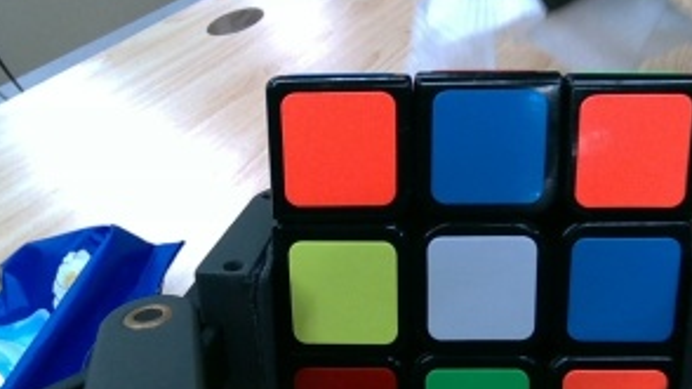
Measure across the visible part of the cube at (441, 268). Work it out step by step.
Real size ≈ 6.3 cm
Edge pixels: (272, 266), (689, 272)
Size in pixels = √((689 - 272)² + (272 - 266)²) = 417 px
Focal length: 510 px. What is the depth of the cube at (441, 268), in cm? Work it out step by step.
Distance from the camera = focal length × real size / size in pixels = 510 × 6.3 / 417 = 7.7 cm
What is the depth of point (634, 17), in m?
0.20
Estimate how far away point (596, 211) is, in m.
0.07
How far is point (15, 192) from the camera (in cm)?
29.7
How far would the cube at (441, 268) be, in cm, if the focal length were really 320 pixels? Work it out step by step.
Distance from the camera = focal length × real size / size in pixels = 320 × 6.3 / 417 = 4.8 cm
